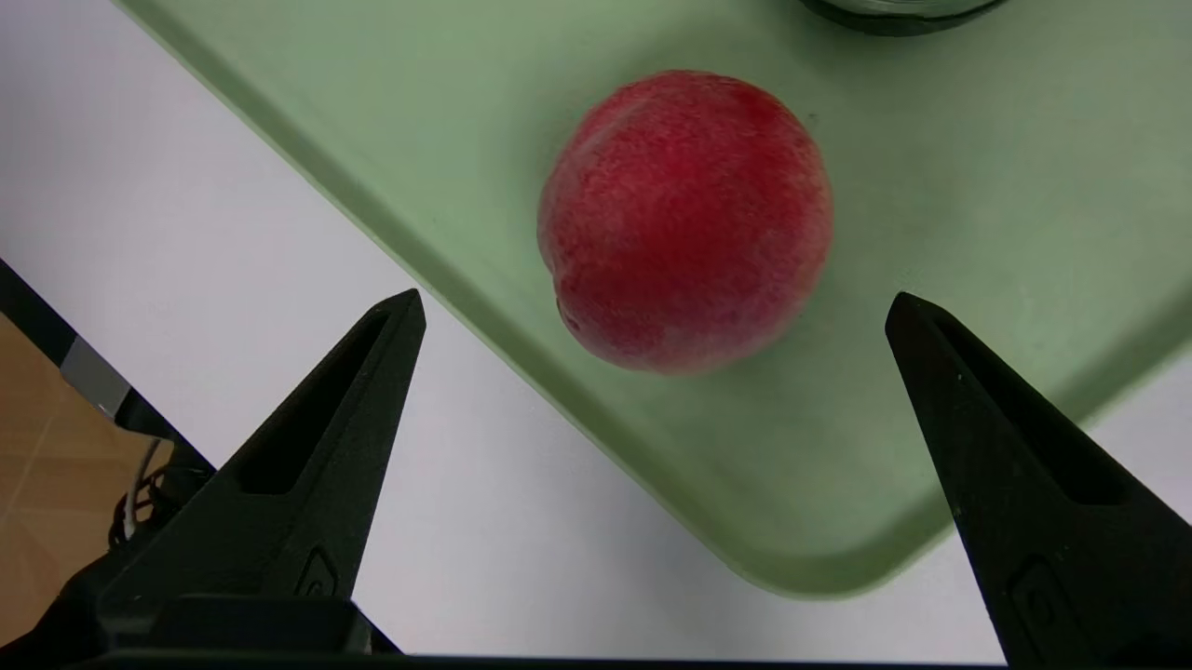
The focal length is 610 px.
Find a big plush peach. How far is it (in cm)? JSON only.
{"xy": [684, 207], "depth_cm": 11.8}
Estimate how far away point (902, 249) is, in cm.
17.3
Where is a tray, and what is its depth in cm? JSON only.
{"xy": [999, 127], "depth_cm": 16.1}
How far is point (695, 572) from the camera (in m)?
0.21
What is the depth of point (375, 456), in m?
0.10
